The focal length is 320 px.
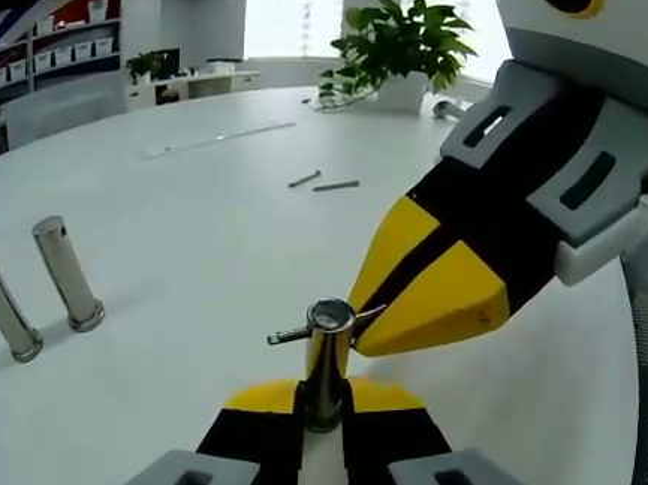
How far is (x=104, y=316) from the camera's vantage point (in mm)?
151

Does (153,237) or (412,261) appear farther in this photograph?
(153,237)

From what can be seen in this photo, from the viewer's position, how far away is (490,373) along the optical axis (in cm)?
13.9

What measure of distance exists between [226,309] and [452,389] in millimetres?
127

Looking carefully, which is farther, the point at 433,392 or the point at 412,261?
the point at 433,392

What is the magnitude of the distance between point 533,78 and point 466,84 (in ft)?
8.111

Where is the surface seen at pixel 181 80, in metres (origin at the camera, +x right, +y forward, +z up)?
(-1.395, 2.609, 1.604)

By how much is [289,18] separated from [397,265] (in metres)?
3.890

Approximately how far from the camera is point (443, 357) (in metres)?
0.150

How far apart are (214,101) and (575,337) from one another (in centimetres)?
101.6

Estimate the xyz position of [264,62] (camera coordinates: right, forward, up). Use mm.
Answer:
(-720, 3378, 2200)

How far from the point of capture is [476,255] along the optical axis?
0.080 metres

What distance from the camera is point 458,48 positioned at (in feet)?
2.212

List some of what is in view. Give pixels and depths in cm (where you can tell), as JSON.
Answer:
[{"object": "cotter", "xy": [291, 331]}, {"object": "upright pin", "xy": [328, 343], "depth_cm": 8.7}]

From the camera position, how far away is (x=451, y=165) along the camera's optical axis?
0.104 metres

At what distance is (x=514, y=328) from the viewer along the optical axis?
0.547 ft

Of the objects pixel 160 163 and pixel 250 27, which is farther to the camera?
pixel 250 27

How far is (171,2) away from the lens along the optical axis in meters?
3.598
